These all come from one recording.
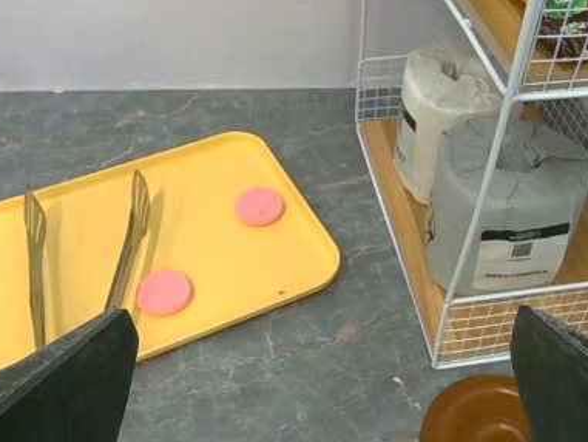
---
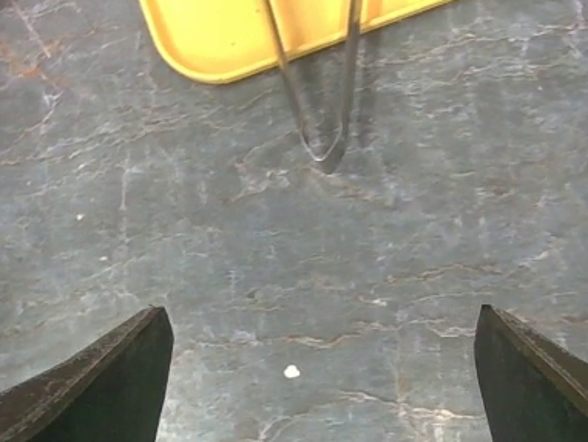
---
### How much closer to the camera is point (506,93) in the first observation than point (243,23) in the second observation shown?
0.051 m

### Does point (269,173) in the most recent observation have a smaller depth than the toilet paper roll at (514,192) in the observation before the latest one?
yes

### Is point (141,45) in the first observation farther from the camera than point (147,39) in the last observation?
yes

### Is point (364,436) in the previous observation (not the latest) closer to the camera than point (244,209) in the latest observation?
no

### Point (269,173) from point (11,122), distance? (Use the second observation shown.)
approx. 0.143 m

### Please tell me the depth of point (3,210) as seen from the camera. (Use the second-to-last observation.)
approx. 0.622 m

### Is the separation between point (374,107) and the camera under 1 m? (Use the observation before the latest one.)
yes

